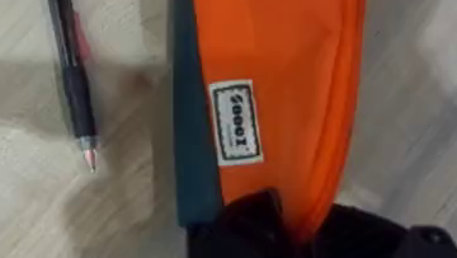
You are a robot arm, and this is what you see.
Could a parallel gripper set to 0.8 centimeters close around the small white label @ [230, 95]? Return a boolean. False
